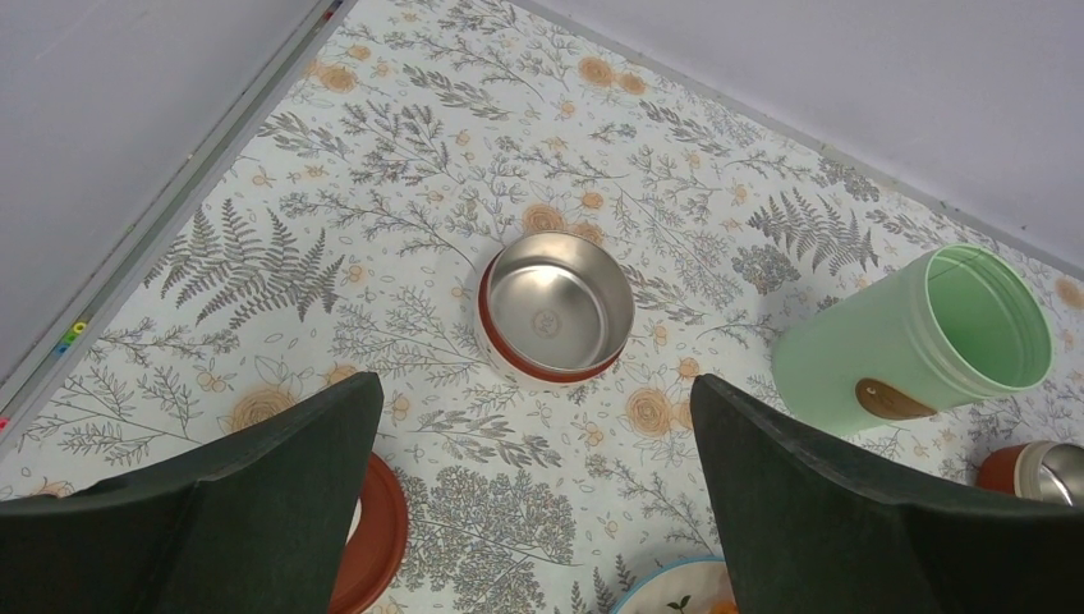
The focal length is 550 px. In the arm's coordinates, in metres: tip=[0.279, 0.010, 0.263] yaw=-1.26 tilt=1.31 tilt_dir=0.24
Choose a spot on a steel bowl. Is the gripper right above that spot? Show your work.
Steel bowl: at (555, 293)
Spot straight below the gripper: (445, 491)
Gap right in the image: about 0.075 m
Gap up in the image: about 0.155 m
Image right, in the arm's axes = (cos(yaw), sin(yaw)) = (cos(-1.26), sin(-1.26)) = (0.306, -0.952)
Image up, in the arm's axes = (-sin(yaw), cos(yaw)) = (0.952, 0.306)
Move = gap right * image right + gap up * image up = 0.075 * (0.306, -0.952) + 0.155 * (0.952, 0.306) = (0.171, -0.024) m
Target = tip + move = (0.279, 0.010) + (0.171, -0.024) = (0.450, -0.014) m
Length of the move = sqrt(0.171^2 + (-0.024)^2) = 0.173 m
Lined up (within 0.02 m)? 0.173 >= 0.02, so no
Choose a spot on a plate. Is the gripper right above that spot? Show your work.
Plate: at (690, 582)
Spot straight below the gripper: (445, 491)
Gap right in the image: about 0.172 m
Gap up in the image: about -0.056 m
Image right, in the arm's axes = (cos(yaw), sin(yaw)) = (cos(-1.26), sin(-1.26)) = (0.306, -0.952)
Image up, in the arm's axes = (-sin(yaw), cos(yaw)) = (0.952, 0.306)
Move = gap right * image right + gap up * image up = 0.172 * (0.306, -0.952) + (-0.056) * (0.952, 0.306) = (-0.001, -0.181) m
Target = tip + move = (0.279, 0.010) + (-0.001, -0.181) = (0.278, -0.171) m
Length of the move = sqrt((-0.001)^2 + (-0.181)^2) = 0.181 m
Lined up (within 0.02 m)? 0.181 >= 0.02, so no
